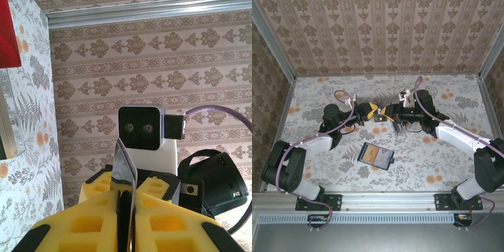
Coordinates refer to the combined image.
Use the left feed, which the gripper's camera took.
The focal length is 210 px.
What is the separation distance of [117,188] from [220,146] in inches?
29.10

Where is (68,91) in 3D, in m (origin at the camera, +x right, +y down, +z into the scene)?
(-0.212, -0.129, 0.750)

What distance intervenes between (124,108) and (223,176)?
141 millimetres

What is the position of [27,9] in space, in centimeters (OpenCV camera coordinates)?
(-26.1, -30.6, 52.9)

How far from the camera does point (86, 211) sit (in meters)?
0.071

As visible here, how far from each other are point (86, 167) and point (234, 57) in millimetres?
667

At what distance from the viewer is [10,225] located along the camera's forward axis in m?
0.381

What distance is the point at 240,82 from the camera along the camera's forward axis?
0.737 metres

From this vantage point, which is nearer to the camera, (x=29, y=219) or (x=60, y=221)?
(x=60, y=221)

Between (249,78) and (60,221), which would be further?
(249,78)

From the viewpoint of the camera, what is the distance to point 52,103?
2.168 ft

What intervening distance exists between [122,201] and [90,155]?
2.237 ft

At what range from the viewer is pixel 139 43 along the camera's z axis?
744 millimetres

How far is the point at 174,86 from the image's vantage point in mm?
741

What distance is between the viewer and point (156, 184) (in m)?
0.157

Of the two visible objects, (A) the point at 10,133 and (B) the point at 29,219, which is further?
(B) the point at 29,219

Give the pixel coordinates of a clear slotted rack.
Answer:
[7, 73]

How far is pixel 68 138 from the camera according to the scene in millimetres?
750
